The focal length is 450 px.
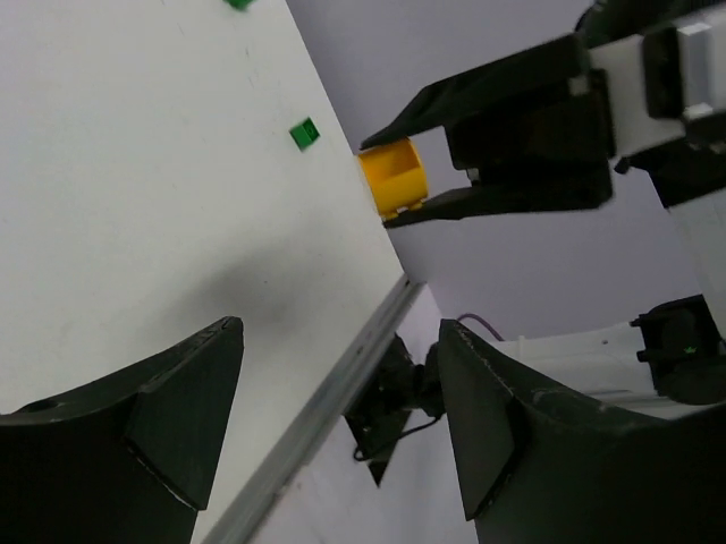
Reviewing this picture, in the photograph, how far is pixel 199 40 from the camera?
51.0 centimetres

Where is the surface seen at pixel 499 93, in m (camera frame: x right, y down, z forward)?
(0.078, -0.098, 0.237)

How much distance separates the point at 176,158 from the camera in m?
0.44

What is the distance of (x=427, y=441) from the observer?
74.0 centimetres

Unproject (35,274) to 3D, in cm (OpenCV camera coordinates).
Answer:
(-22.6, -0.1, 31.3)

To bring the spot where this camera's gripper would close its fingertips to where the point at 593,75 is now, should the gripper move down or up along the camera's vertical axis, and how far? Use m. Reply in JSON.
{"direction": "up", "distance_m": 0.121}

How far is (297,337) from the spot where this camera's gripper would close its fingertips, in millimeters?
391

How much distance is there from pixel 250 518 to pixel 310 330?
218 mm

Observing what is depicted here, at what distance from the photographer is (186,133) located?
18.17 inches

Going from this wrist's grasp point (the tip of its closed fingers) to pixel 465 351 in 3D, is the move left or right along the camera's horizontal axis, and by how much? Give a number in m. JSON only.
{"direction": "right", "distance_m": 0.033}

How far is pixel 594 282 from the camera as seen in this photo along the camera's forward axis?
2.523ft

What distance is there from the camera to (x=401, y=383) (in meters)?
0.62

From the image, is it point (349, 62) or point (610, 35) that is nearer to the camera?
point (610, 35)

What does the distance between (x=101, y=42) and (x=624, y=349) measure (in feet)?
1.95

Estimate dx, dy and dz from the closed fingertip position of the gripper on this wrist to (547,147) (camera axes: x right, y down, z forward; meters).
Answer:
(0.117, -0.091, 0.107)

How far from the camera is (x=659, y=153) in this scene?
0.961ft

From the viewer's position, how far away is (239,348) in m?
0.15

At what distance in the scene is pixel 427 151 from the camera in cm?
77.5

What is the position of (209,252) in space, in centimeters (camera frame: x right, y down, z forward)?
(-14.7, -2.4, 45.0)

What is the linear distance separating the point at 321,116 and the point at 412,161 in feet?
1.64

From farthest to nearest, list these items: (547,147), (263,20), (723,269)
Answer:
(263,20)
(723,269)
(547,147)

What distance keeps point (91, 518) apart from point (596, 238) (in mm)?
810

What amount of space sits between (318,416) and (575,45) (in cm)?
44.7

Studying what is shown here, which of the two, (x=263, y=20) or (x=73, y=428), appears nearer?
(x=73, y=428)

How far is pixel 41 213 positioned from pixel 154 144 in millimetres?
134

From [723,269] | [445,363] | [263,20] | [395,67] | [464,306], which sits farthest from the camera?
[464,306]

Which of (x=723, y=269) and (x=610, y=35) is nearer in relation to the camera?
(x=610, y=35)
